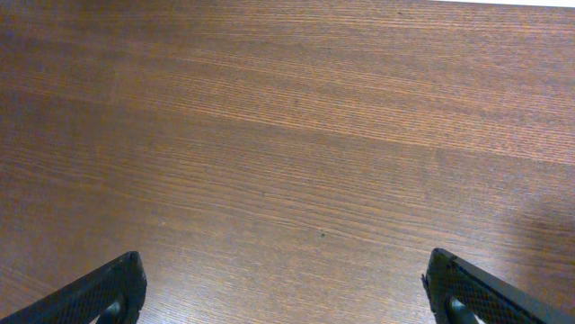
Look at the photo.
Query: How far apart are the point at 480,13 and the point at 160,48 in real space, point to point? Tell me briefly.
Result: Approximately 35.3 cm.
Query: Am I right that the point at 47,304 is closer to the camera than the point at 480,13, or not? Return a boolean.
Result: true
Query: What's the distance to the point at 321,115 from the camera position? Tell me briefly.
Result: Around 31.2 cm.
